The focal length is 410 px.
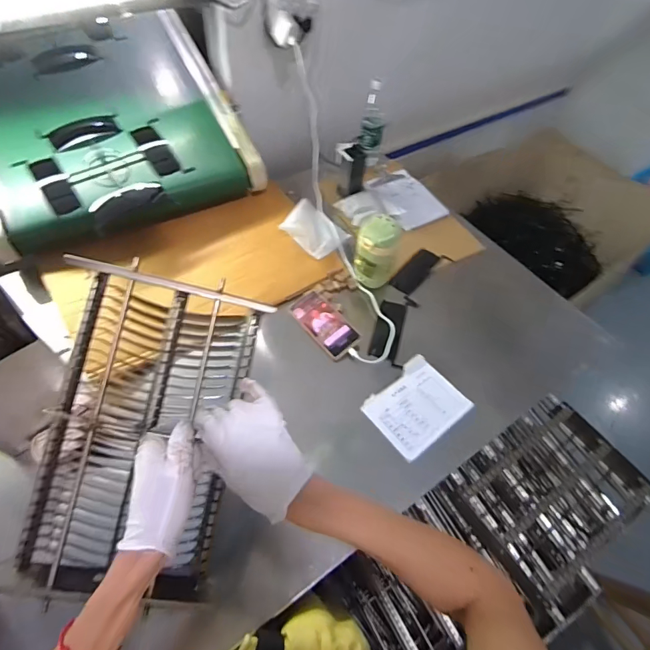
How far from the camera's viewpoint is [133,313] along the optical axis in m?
0.489

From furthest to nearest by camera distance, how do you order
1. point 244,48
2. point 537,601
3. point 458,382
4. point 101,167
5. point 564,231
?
point 564,231, point 458,382, point 244,48, point 101,167, point 537,601

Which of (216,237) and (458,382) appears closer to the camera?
(216,237)

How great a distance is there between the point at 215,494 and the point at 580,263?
1.691 meters

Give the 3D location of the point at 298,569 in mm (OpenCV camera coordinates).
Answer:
(-51, 470, 787)

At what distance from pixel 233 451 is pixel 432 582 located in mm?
236

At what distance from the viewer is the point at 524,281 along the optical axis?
3.406ft

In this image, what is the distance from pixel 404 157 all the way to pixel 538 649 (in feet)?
5.194

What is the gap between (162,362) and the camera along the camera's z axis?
452mm

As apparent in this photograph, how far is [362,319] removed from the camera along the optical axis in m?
0.971

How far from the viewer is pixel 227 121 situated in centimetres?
99.7

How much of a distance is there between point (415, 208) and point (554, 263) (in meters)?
0.913

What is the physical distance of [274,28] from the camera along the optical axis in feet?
3.208

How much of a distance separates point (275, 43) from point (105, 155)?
49.1 centimetres

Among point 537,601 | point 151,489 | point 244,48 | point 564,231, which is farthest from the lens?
point 564,231

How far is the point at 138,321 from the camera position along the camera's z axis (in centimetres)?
49.4

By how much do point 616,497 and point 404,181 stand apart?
2.915 feet

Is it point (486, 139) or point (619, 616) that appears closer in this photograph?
point (619, 616)

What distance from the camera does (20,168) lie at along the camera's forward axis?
2.835 ft

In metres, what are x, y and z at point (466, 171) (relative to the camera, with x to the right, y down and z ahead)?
(0.600, -0.651, 1.734)

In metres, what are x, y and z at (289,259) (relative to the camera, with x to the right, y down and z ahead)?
(-0.082, -0.153, 0.961)

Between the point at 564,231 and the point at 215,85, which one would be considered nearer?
the point at 215,85

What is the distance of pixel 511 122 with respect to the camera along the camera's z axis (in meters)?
1.824
